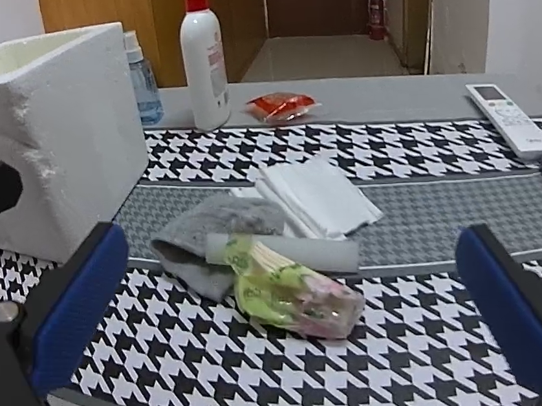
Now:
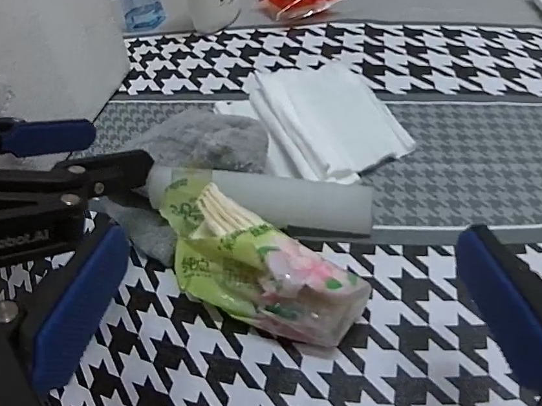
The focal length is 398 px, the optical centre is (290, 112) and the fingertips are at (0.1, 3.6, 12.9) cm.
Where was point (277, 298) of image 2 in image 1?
[312, 304]
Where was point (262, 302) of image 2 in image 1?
[301, 309]
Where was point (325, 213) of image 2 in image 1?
[328, 259]
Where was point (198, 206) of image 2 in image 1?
[250, 255]
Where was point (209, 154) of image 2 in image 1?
[247, 224]
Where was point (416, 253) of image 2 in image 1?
[389, 281]
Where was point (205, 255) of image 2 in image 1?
[258, 286]
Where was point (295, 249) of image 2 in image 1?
[319, 276]
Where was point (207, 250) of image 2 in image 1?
[260, 282]
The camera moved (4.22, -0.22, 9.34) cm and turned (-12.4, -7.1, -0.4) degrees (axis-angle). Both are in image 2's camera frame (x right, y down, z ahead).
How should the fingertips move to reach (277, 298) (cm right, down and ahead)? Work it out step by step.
Match in image 1: (312, 304)
Lens distortion: too large to triangulate
Depth ≈ 12.6 cm
Right of the camera ≈ -0.5 cm
Down from the camera ≈ 6.4 cm
From the fingertips = (right, down, depth) - fingertips = (-0.5, 6.4, 12.6) - (0.1, 3.6, 12.9) = (-0.6, 2.8, -0.3) cm
Would the fingertips close on that exact spot? no
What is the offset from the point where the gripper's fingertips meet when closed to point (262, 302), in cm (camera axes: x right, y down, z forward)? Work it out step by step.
Match in image 1: (301, 309)
Lens distortion: too large to triangulate
Depth ≈ 12.9 cm
Right of the camera ≈ -1.0 cm
Down from the camera ≈ 6.7 cm
From the fingertips = (right, down, depth) - fingertips = (-1.0, 6.7, 12.9) - (0.1, 3.6, 12.9) = (-1.1, 3.1, 0.0) cm
Would the fingertips close on that exact spot? no
